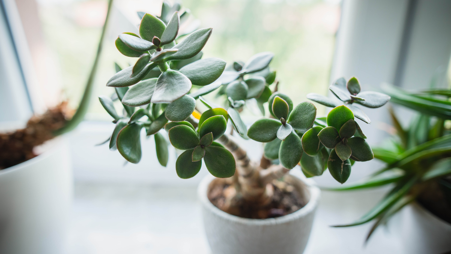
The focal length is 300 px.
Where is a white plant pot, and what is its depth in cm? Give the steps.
Position in the image: (259, 229)
Edges: (204, 227), (312, 223)
Span in the image = √((312 − 204)² + (227 − 223)²) = 108 px
Physical span ≈ 10.8 cm
Depth = focal length × physical span ÷ span in the image = 300 × 10.8 ÷ 108 = 30.0 cm
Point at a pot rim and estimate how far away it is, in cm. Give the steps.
Position in the image: (260, 221)
Edges: (202, 203), (315, 208)
Span in the image = √((315 − 202)² + (208 − 203)²) = 113 px
Physical span ≈ 11.7 cm
Depth = focal length × physical span ÷ span in the image = 300 × 11.7 ÷ 113 = 31.1 cm
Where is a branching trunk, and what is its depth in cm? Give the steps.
Position in the image: (250, 177)
Edges: (231, 136), (260, 205)
Span in the image = √((260 − 231)² + (205 − 136)²) = 75 px
Physical span ≈ 8.2 cm
Depth = focal length × physical span ÷ span in the image = 300 × 8.2 ÷ 75 = 32.8 cm
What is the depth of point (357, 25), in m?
0.440
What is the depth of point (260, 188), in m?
0.328
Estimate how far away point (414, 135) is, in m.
0.416
